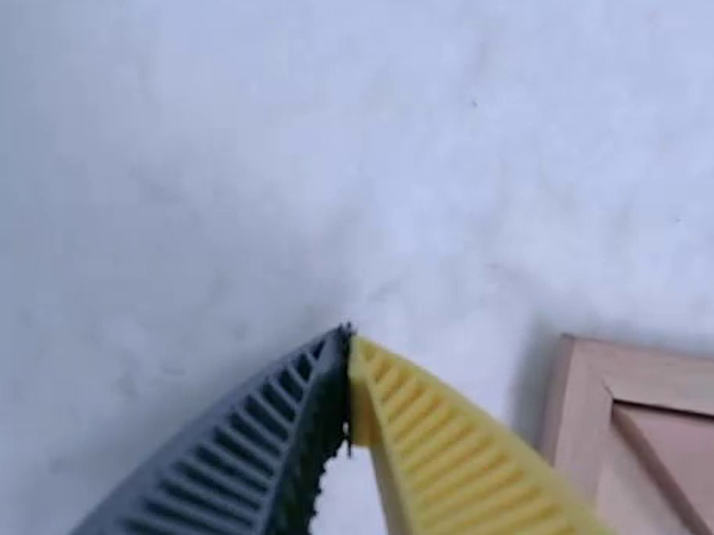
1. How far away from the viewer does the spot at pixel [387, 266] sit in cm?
12.3
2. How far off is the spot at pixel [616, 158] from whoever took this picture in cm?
12.3
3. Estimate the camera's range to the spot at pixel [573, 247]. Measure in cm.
12.4
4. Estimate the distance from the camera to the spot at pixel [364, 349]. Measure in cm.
12.0
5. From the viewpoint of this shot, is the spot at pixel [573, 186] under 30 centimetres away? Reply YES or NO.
YES
